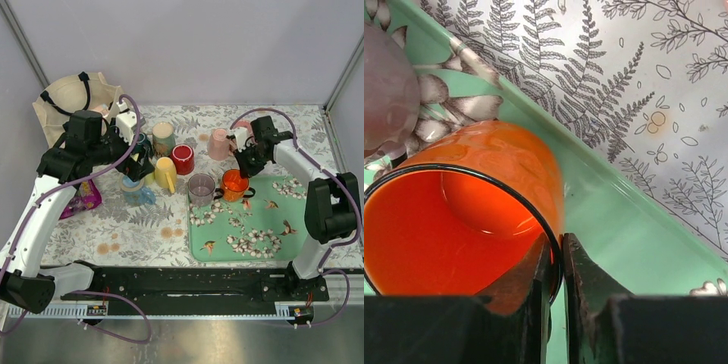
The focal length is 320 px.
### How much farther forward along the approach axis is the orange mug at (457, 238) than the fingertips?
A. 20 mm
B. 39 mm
A

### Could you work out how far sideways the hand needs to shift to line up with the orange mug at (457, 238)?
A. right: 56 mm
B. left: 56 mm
B

